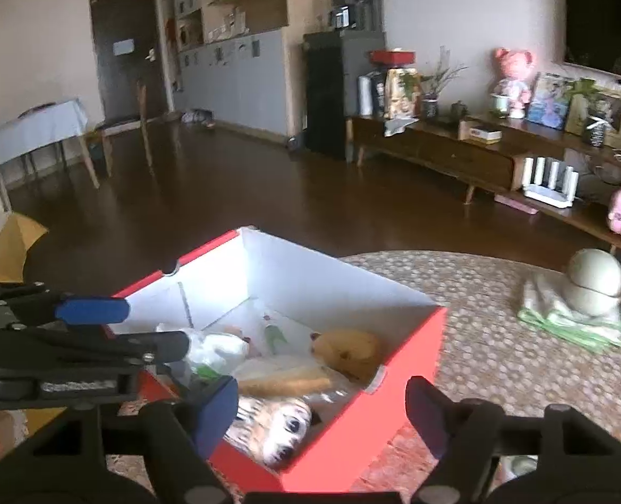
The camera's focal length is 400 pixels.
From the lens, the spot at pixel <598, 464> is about 5.0 centimetres away.
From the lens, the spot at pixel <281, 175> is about 247.6 centimetres away.
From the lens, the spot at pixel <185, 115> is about 460.4 centimetres away.
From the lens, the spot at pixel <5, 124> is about 216.2 centimetres away.
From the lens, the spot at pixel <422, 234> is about 170.2 centimetres away.
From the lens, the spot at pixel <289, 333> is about 45.9 centimetres away.
